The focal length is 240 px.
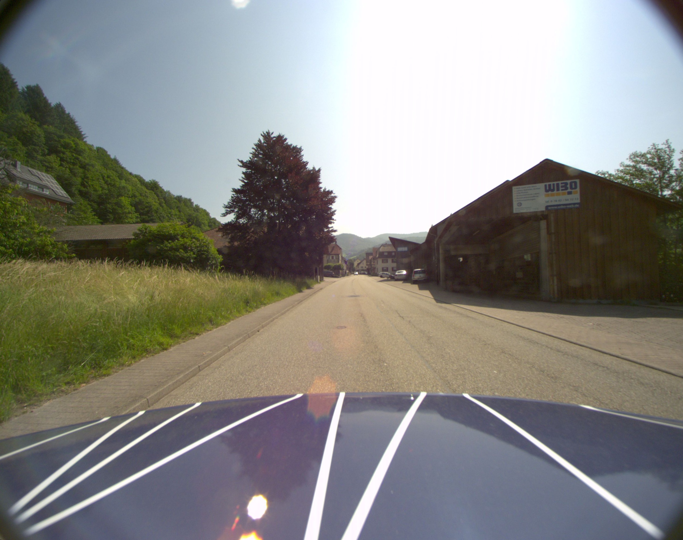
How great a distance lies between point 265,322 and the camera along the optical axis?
7.82 metres

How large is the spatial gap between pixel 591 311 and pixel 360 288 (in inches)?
558

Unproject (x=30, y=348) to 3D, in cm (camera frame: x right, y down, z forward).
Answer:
(-415, 101, 319)

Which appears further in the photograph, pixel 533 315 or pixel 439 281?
pixel 439 281

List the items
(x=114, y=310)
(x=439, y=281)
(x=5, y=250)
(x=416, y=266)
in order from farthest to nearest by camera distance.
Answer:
(x=416, y=266)
(x=439, y=281)
(x=5, y=250)
(x=114, y=310)

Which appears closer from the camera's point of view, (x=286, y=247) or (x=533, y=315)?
(x=533, y=315)

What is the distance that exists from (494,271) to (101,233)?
40842 mm

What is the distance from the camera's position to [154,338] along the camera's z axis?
4766 millimetres

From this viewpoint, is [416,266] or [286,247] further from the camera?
[416,266]

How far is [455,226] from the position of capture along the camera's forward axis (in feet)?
50.2

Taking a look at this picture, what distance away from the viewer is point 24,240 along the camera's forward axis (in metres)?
10.0

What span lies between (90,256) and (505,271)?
142 ft

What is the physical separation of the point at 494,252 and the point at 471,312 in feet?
49.7

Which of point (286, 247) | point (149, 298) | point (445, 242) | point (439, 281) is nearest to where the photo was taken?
point (149, 298)

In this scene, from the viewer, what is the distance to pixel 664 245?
39.1 ft

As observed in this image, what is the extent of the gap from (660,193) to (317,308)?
1877 cm

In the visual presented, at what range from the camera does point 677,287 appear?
40.0ft

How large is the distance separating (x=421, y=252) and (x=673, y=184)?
1960cm

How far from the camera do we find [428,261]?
30449 mm

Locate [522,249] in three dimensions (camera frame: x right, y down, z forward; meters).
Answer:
(12.03, -1.58, 16.09)

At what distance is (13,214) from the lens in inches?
338

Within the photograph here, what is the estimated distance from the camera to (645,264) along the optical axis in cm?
1198

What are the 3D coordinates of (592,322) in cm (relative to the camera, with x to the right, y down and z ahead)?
(796, 159, 764)
